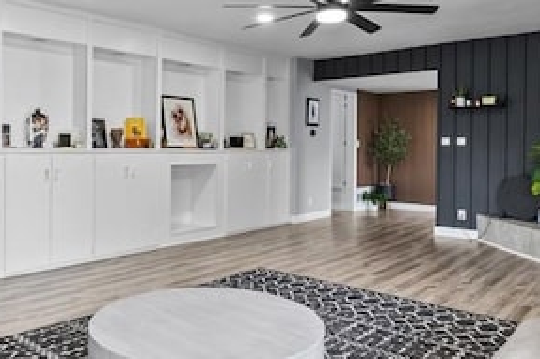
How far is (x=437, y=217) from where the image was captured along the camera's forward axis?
726 centimetres

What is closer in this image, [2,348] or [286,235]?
[2,348]

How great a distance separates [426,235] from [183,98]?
3.48 metres

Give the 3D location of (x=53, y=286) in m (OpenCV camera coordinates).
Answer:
(-1.73, 0.85, 4.15)

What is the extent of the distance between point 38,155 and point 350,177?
624 cm

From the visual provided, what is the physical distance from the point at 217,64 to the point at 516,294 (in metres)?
4.11

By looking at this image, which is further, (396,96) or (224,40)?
(396,96)

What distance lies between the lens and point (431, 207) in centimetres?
982

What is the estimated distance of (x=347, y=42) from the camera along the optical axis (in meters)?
6.73

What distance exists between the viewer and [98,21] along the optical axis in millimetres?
5164

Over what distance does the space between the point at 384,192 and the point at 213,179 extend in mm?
4176

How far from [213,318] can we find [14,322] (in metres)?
1.80

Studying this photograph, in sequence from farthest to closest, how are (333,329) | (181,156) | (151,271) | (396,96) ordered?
(396,96) > (181,156) > (151,271) > (333,329)

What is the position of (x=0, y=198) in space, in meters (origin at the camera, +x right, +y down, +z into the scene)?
(-2.29, 0.16, 4.37)

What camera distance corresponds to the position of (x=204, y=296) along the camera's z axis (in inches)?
96.7

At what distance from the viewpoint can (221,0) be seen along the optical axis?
4690mm

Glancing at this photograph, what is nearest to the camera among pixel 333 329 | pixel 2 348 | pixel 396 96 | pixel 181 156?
pixel 2 348

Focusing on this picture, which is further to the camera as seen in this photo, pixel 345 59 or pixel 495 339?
pixel 345 59

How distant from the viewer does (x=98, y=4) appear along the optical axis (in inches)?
186

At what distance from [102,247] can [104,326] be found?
3368 mm

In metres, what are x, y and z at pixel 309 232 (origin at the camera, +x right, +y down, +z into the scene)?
(0.48, 0.67, 7.12)

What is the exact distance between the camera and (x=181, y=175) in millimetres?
6846

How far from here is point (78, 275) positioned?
4.55 m
